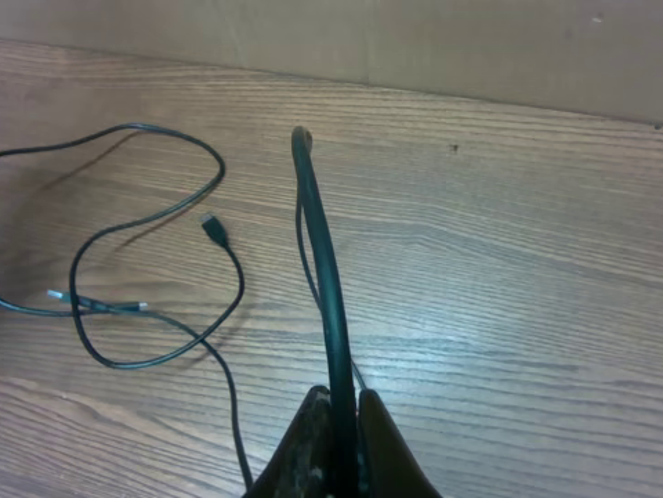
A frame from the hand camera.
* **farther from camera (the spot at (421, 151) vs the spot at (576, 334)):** spot at (421, 151)
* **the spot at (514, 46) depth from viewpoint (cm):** 39
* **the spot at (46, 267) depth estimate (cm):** 46
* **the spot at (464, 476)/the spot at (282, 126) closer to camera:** spot at (464, 476)
